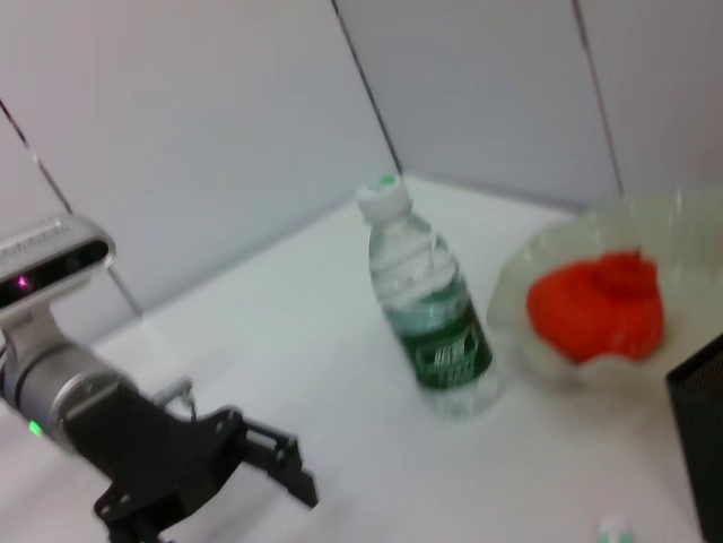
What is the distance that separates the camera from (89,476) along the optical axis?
1.943 feet

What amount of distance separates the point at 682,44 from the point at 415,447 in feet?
1.092

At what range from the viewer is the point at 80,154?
78.2 cm

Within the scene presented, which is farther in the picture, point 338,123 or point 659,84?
point 338,123

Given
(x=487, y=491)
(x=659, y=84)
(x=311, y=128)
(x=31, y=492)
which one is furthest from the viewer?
(x=311, y=128)

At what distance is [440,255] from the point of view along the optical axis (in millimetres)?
432

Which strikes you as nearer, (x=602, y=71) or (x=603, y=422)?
(x=603, y=422)

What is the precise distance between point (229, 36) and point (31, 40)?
21.5 cm

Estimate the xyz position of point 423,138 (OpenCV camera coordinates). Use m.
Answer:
(0.068, -0.168, 0.858)

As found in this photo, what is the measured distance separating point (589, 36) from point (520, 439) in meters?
0.320

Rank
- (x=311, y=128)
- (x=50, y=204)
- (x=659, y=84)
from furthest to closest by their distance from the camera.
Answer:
1. (x=311, y=128)
2. (x=50, y=204)
3. (x=659, y=84)

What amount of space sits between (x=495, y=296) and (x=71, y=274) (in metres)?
0.282

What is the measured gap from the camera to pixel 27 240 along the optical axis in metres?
0.411

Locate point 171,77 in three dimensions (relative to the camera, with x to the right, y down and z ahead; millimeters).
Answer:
(-231, -228, 804)

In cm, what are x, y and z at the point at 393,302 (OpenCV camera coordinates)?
(1.6, 1.9, 43.7)

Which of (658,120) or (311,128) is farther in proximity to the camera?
(311,128)

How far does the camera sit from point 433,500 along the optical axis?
425mm

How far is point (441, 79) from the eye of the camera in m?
0.753

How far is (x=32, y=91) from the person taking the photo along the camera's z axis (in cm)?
74.5

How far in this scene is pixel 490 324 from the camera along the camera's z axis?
1.552ft

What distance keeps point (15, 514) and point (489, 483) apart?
0.417 meters

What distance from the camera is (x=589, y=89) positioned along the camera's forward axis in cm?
57.4

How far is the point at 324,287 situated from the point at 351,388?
0.658 ft
